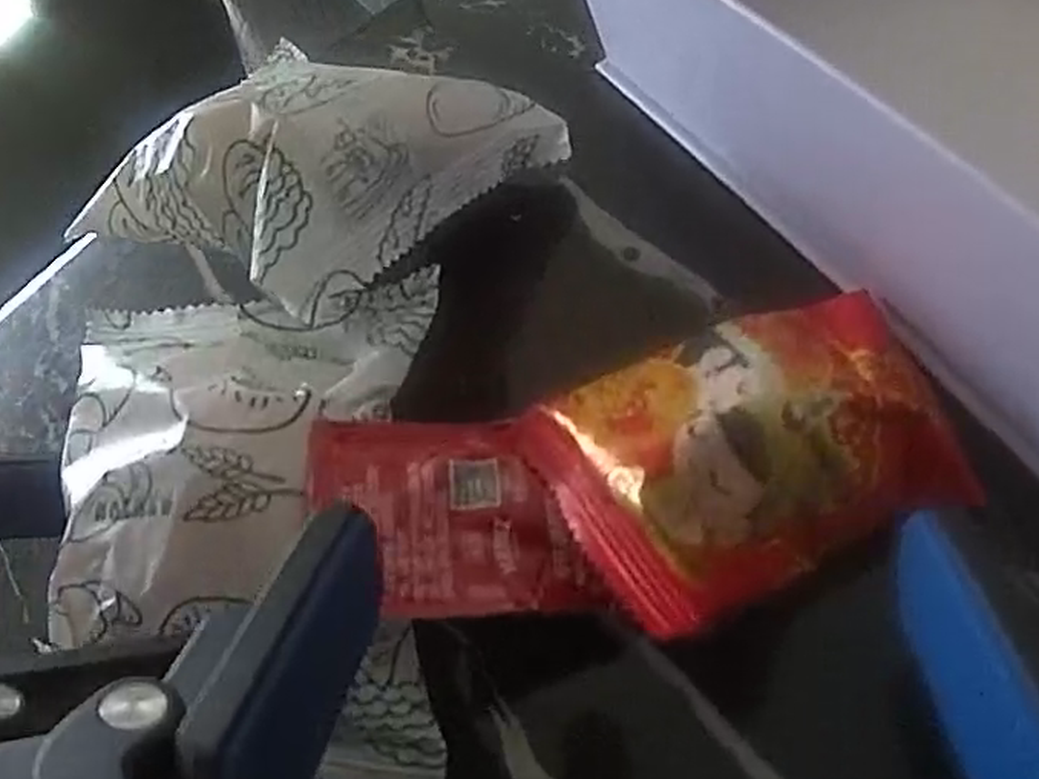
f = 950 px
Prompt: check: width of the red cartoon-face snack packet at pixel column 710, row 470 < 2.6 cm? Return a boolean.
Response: False

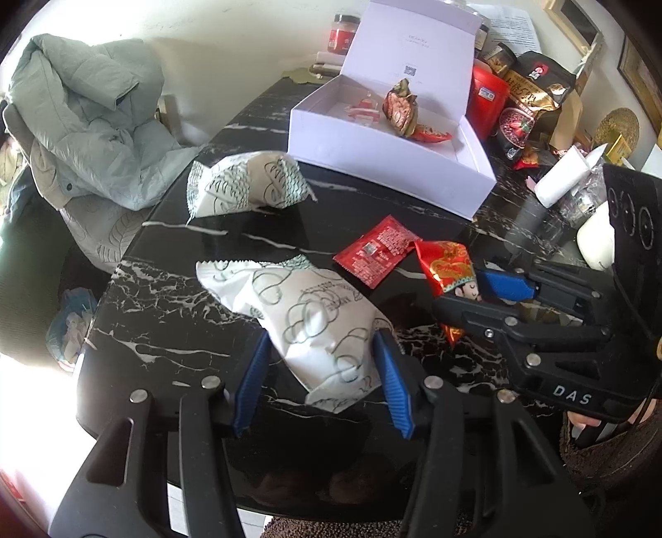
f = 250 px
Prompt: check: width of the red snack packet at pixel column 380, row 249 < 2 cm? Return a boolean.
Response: False

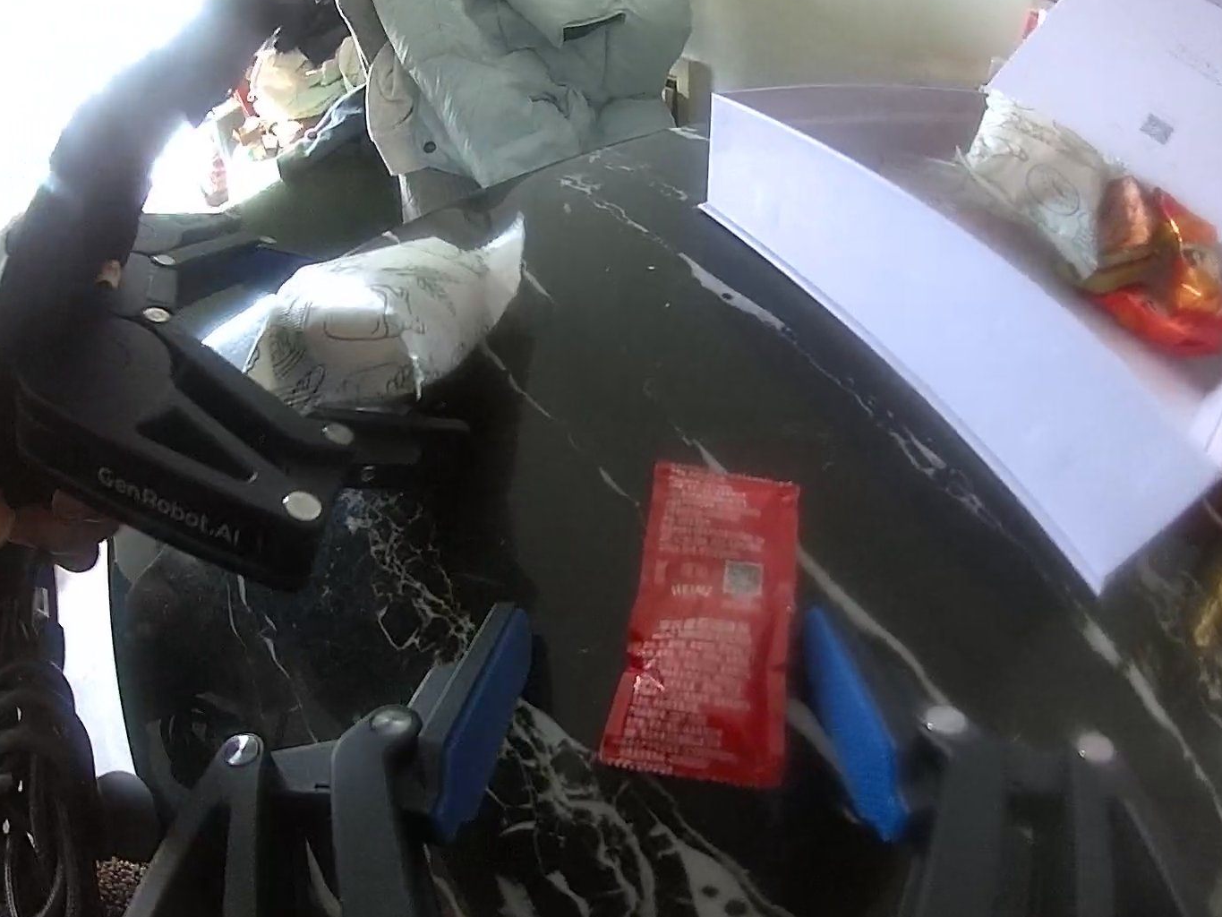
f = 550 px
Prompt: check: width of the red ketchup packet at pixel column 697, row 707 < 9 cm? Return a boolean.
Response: True

